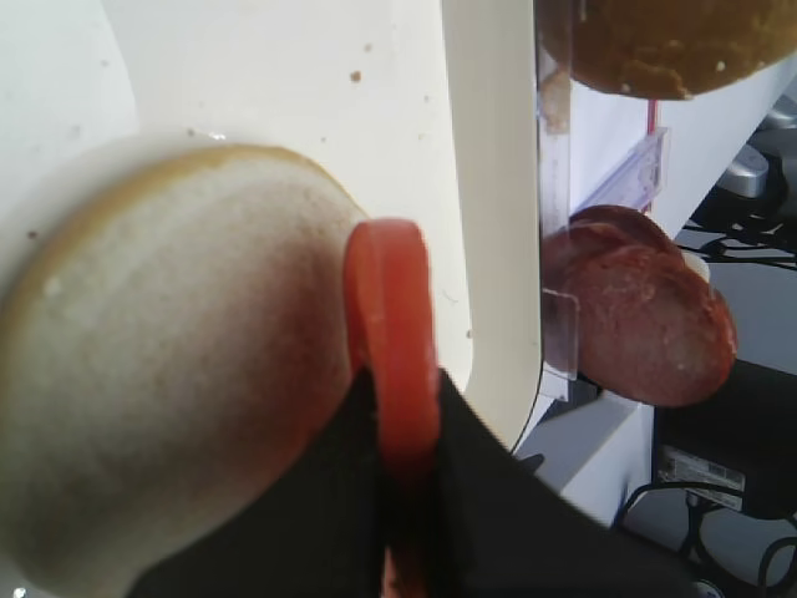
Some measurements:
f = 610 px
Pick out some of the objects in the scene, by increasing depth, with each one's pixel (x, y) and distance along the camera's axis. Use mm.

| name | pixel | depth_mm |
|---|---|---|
| white bread slice | [172, 349] | 107 |
| brown bread bun | [643, 49] | 170 |
| white tray | [424, 110] | 172 |
| salami slice | [651, 330] | 207 |
| salami slice | [641, 229] | 227 |
| clear plastic holder | [636, 180] | 324 |
| black electronic device | [744, 439] | 377 |
| black electronic device | [750, 216] | 820 |

